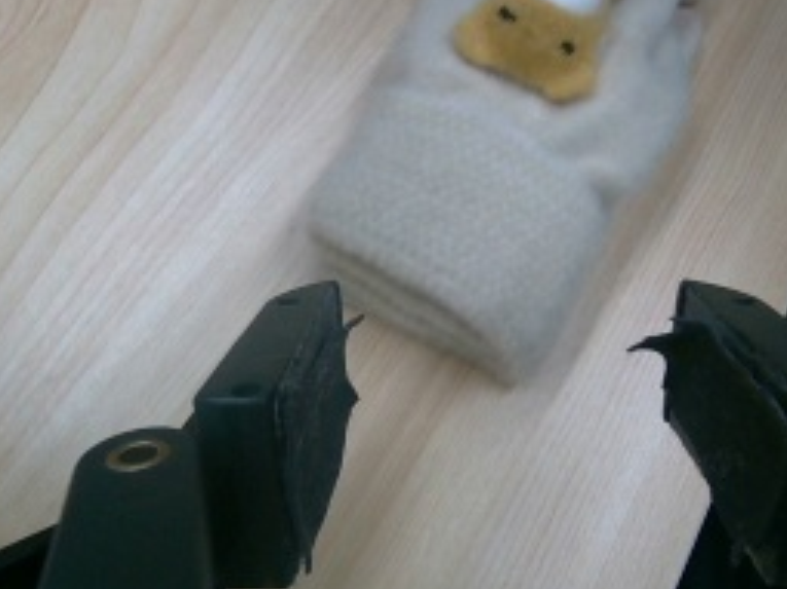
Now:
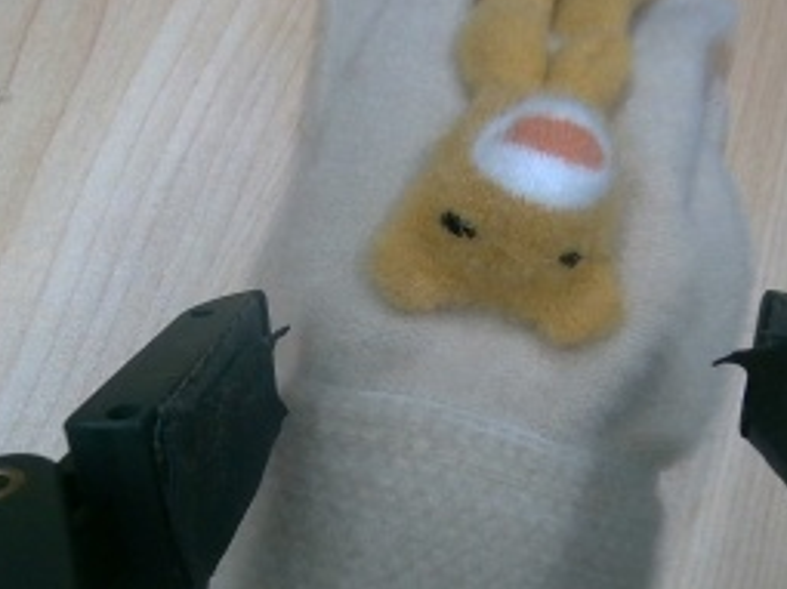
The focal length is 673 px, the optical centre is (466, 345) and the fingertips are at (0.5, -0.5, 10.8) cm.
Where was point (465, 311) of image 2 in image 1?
[503, 73]
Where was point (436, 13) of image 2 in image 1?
out of view
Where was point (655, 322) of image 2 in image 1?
[614, 102]
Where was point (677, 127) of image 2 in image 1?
[652, 12]
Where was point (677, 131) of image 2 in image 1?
[651, 14]
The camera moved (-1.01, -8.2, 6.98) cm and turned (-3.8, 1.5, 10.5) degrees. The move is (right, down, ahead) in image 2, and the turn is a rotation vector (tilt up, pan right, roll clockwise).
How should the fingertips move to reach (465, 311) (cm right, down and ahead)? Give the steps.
In image 1: (503, 73)
Lens distortion: small
With the camera's turn undone = (503, 73) rotated by (3.8, -1.5, -10.5) degrees = (430, 19)
Disparity in y = 19 - 311 = -292 px
Pixels from centre = 19 - 345 = -326 px
Depth = (focal length * move down - pixels from centre * move ahead) / disparity = (673 * (-8.2) - (-326) * 6.98) / (-292) = (-5518.6 - (-2275.48)) / (-292) = -3243.12 / (-292) = 11.1 cm
Right of the camera = (x - centre x) * depth / focal length = (465 - 466) * 11.1 / 673 = 0.0 cm
Down from the camera = (y - centre y) * depth / focal length = (311 - 345) * 11.1 / 673 = -0.6 cm
Offset = (right, down, depth) - fingertips = (0.0, -0.6, 11.1) - (0.5, -0.5, 10.8) = (-0.5, -0.1, 0.3) cm
Between the fingers? yes
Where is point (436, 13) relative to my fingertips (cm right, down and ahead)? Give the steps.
In image 1: out of view, so can't triangulate
Depth: about 14.4 cm
Right of the camera = (x - centre x) * depth / focal length = (436 - 466) * 14.4 / 673 = -0.6 cm
Down from the camera = (y - centre y) * depth / focal length = (13 - 345) * 14.4 / 673 = -7.1 cm
Offset = (right, down, depth) - fingertips = (-0.6, -7.1, 14.4) - (0.5, -0.5, 10.8) = (-1.1, -6.6, 3.6) cm
Between the fingers? no
